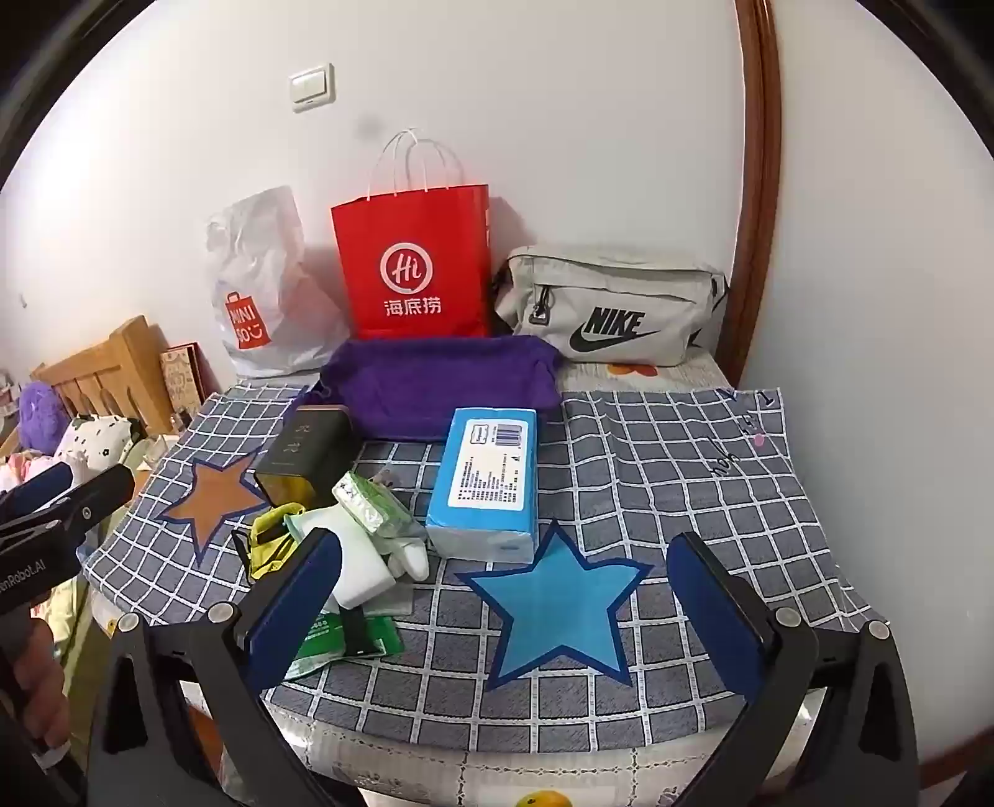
Q: Would a computed width ratio of the grey Nike bag at (602, 303) over the blue tissue pack below one be a mistake?
A: yes
Q: To hide the brown star, which half of the photo should you cover, the left or right?
A: left
Q: In an unaltered print of this photo, which half, right or left, should you tell a friend to check for the brown star?
A: left
Q: When sorting by increasing size, is it an error if the grey Nike bag at (602, 303) comes earlier than the blue tissue pack?
A: yes
